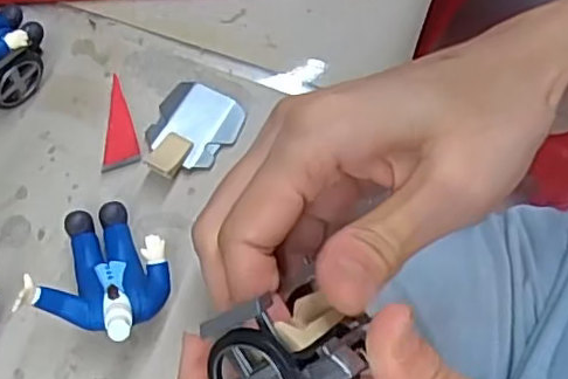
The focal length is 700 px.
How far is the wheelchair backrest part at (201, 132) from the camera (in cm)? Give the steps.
Edge pixels: (216, 89), (169, 176)
Physical size ≈ 4.1 cm
Size in the image = √((216 - 169)² + (176 - 89)²) = 99 px
Distance from the camera = focal length · physical size / size in the image = 700 · 4.1 / 99 = 29.0 cm
